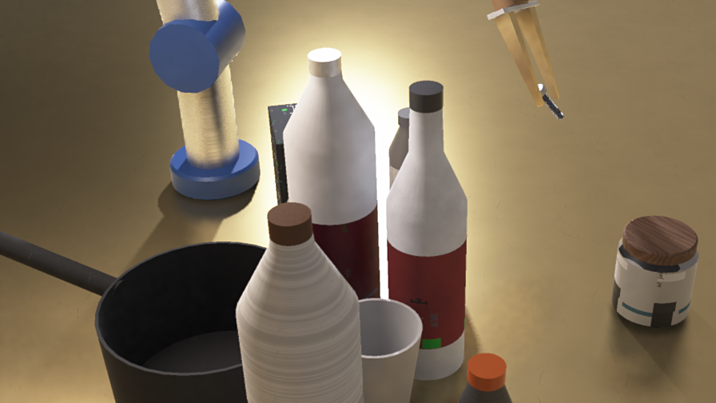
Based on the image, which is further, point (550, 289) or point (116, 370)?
point (550, 289)

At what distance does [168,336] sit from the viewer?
1.00m

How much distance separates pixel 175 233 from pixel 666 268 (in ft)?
1.93

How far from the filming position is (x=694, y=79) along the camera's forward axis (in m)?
1.52

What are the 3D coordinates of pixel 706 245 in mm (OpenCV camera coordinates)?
(412, 51, 1134)

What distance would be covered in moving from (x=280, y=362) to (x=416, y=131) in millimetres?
269

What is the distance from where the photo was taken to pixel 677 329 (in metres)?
1.01

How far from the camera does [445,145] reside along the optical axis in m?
1.37

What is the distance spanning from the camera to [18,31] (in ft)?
5.96

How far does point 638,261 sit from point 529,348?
14.1cm

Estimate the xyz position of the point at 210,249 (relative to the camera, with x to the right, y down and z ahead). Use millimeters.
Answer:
(-150, 49, 975)

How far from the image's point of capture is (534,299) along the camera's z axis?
105.9 cm

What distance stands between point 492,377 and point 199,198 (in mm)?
624

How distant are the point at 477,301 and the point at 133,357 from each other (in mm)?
373

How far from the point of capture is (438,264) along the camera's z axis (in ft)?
2.89

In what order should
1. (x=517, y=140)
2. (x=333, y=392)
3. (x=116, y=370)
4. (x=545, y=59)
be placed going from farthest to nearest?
1. (x=517, y=140)
2. (x=545, y=59)
3. (x=116, y=370)
4. (x=333, y=392)

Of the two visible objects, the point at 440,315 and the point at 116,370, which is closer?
the point at 116,370

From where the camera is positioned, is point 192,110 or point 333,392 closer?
point 333,392

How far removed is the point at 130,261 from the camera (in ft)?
3.78

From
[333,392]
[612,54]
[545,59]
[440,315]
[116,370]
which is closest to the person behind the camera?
[333,392]

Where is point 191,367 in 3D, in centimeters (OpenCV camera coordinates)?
(-17.0, 16.9, 98.0)

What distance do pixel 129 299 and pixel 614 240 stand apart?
1.874 ft

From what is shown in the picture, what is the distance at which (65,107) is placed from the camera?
5.001 ft
